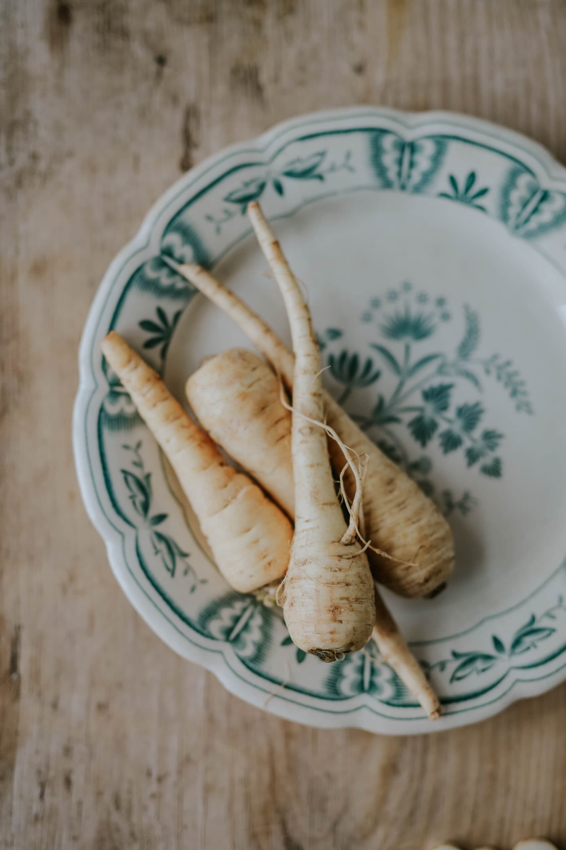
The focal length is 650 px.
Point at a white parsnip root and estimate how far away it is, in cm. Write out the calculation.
Location: (319, 517)
Opposite edges: (258, 207), (336, 656)
Size in pixels = sqrt((336 - 258)**2 + (656 - 207)**2) = 456 px
True size ~ 18.5 cm
Depth = focal length * true size / size in pixels = 650 * 18.5 / 456 = 26.4 cm
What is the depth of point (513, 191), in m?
0.30
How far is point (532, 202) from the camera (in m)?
0.30
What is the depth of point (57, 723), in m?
0.32
